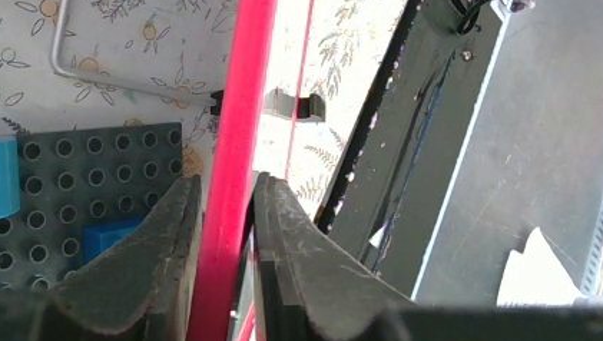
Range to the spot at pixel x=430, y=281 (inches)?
21.6
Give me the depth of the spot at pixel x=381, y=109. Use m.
0.483
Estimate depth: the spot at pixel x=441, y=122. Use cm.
54.4
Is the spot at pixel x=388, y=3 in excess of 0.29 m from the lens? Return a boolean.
True
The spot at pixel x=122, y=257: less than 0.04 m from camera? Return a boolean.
False
